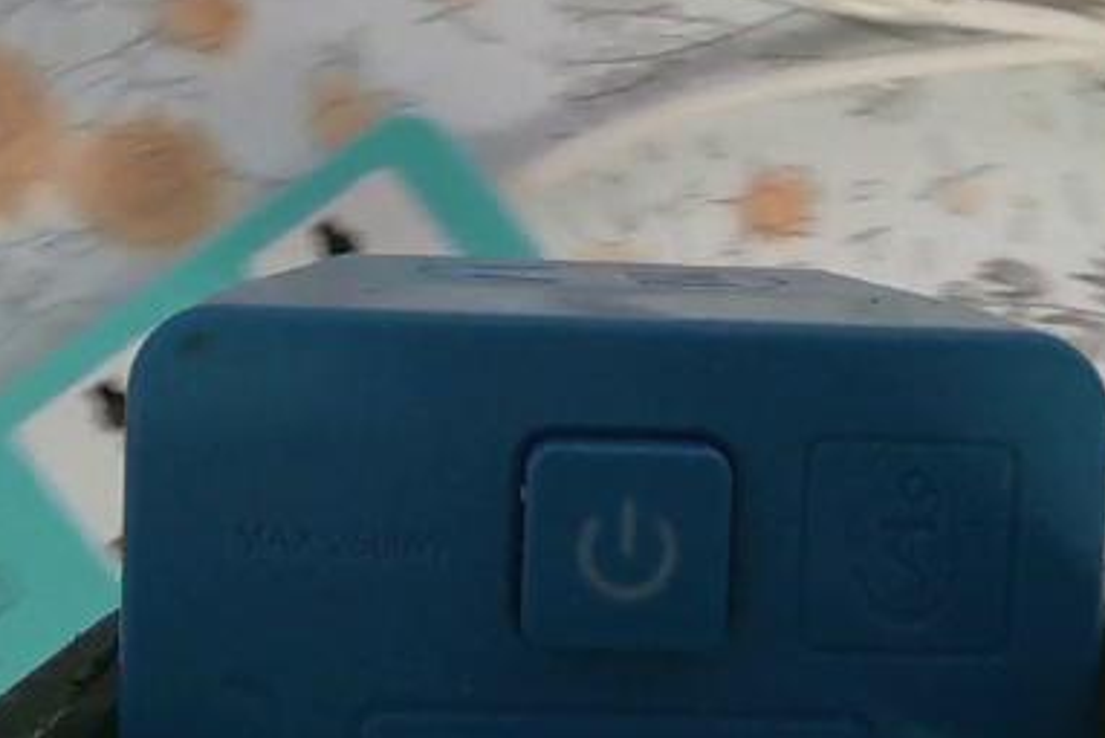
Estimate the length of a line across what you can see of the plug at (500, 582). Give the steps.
Real size ~ 5.8 cm
Edges: (126, 578), (1101, 589)
Size in pixels = sqrt((1101 - 126)**2 + (589 - 578)**2) = 975 px
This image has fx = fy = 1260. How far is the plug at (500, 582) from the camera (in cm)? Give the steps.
Distance from the camera = focal length * real size / size in pixels = 1260 * 5.8 / 975 = 7.5 cm
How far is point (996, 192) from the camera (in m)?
0.312
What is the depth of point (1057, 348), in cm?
7.5
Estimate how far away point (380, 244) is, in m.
0.241
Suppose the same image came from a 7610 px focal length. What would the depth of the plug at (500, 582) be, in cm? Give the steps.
Distance from the camera = focal length * real size / size in pixels = 7610 * 5.8 / 975 = 45.3 cm
